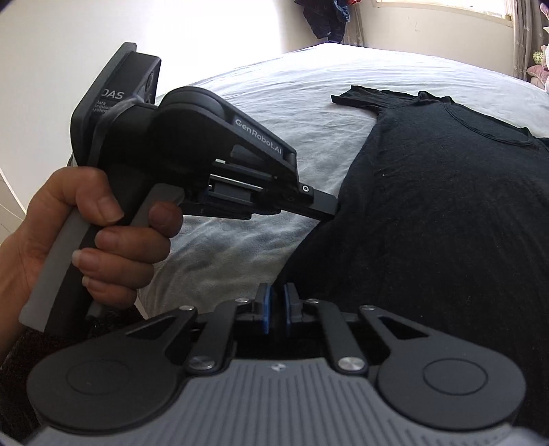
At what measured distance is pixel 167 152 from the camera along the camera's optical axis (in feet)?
0.392

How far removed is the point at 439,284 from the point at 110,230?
0.655 feet

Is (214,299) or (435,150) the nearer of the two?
(214,299)

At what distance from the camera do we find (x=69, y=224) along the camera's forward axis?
111mm

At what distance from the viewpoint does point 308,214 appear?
18.3 centimetres

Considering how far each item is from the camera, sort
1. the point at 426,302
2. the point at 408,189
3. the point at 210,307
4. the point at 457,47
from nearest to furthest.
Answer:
the point at 426,302 < the point at 210,307 < the point at 408,189 < the point at 457,47

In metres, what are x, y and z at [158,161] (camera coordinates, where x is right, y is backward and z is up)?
(-0.063, -0.123, 0.035)

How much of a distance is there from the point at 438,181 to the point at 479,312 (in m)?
0.144

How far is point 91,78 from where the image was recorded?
97.7 cm

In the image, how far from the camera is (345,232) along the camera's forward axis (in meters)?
0.187

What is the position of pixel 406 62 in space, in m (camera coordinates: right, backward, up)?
(0.550, -0.814, 0.700)

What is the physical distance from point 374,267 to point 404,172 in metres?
0.128

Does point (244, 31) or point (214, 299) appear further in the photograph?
point (244, 31)

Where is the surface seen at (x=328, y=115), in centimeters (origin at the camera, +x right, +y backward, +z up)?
(8.6, -38.9, 18.5)

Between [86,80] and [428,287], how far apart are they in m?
1.677

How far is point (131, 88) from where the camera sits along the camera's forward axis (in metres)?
0.122

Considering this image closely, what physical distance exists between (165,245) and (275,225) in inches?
4.03

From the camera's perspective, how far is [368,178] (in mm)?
236

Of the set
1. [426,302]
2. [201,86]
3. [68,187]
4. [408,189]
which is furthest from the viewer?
[201,86]

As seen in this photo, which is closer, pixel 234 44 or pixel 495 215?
pixel 495 215

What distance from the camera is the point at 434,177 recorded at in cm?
22.2

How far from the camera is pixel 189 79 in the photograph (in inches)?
58.18

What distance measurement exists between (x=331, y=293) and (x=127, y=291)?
0.403 ft
